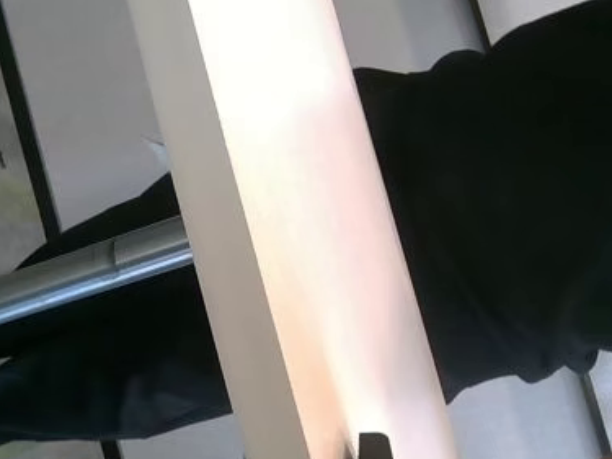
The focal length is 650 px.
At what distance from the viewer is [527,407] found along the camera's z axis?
1.207 m

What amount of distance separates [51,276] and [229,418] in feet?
3.397

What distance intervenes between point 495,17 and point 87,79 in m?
0.873

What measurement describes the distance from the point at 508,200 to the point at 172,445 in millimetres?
1061

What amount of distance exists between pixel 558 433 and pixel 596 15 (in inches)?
33.70

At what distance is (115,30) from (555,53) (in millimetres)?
1108

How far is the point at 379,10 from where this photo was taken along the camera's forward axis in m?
1.283

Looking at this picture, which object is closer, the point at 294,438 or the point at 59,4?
the point at 294,438

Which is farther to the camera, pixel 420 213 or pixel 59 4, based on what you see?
pixel 59 4

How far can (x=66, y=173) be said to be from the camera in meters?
1.465

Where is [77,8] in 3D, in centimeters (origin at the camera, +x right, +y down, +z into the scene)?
(-51.9, -49.8, 146.9)

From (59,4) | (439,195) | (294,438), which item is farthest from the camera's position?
(59,4)

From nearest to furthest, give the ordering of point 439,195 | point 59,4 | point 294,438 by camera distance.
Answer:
point 294,438, point 439,195, point 59,4

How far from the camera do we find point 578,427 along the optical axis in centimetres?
118.3

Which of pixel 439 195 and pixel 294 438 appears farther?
pixel 439 195

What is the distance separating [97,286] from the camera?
15.12 inches

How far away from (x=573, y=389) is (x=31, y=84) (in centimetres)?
132.5

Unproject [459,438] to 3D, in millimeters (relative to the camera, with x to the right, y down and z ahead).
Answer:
(296, 405, 1235)

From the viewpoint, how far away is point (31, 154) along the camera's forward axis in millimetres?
1366

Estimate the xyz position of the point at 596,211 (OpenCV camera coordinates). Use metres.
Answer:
(0.236, -0.014, 0.539)

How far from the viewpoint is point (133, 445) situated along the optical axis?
1.390m

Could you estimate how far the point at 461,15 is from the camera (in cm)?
124.3

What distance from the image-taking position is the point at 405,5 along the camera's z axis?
1.270 metres
